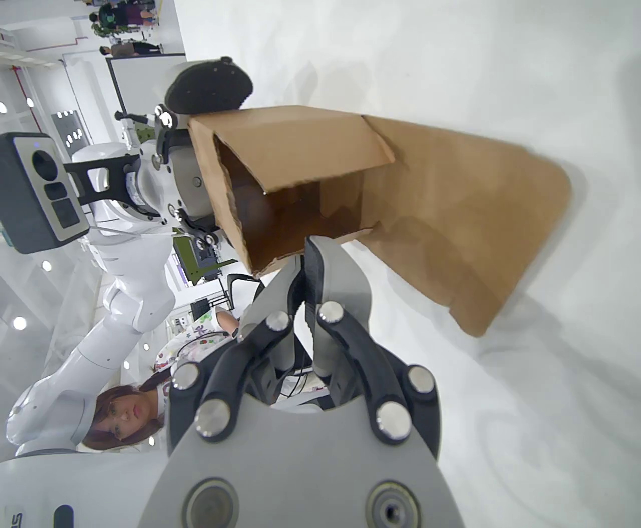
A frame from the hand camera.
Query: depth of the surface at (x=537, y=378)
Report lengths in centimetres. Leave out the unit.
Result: 9.3
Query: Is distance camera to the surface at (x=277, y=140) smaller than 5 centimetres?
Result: no
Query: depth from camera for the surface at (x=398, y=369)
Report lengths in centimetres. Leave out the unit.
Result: 7.0
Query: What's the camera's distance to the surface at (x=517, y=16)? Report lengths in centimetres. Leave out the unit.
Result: 6.2
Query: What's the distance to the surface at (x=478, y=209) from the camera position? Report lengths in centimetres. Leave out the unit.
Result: 9.2
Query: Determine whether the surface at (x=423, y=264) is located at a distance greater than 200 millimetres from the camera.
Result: no
